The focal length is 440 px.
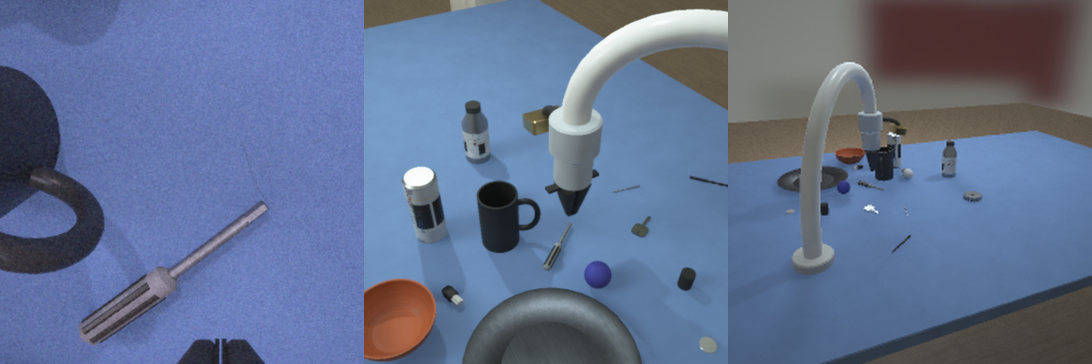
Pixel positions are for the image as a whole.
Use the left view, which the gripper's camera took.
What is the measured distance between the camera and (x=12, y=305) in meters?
0.21

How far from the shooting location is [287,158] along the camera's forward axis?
0.613 ft

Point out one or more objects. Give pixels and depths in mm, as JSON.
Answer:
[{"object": "screwdriver", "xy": [156, 285], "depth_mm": 191}]

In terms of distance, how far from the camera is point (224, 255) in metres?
0.20

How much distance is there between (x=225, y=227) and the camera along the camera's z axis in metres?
0.20

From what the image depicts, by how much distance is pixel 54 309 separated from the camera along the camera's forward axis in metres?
0.21

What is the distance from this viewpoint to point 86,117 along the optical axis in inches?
7.42

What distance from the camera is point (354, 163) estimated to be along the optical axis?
185 millimetres
